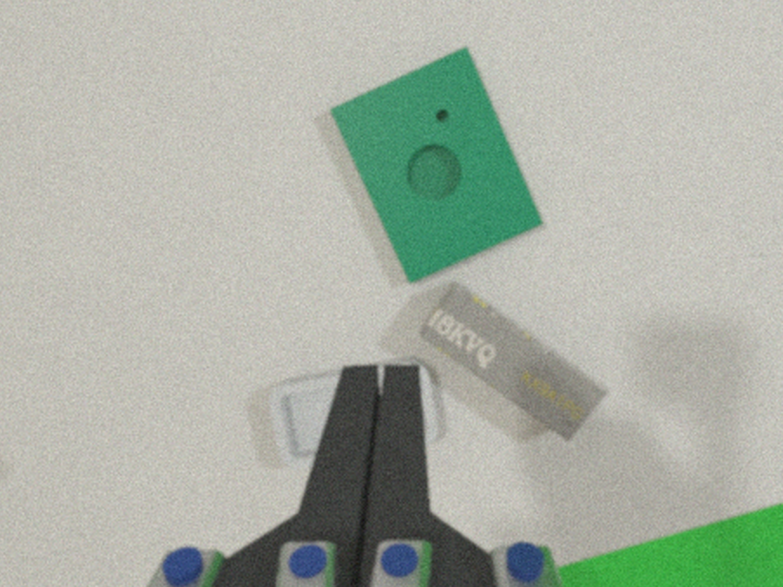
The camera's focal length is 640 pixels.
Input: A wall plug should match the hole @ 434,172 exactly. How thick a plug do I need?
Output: 1 in
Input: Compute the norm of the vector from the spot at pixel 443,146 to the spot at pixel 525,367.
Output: 4 in
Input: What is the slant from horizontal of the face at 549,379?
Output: 0 degrees
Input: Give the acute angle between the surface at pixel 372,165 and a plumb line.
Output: 90 degrees
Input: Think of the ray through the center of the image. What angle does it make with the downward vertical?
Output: 8 degrees
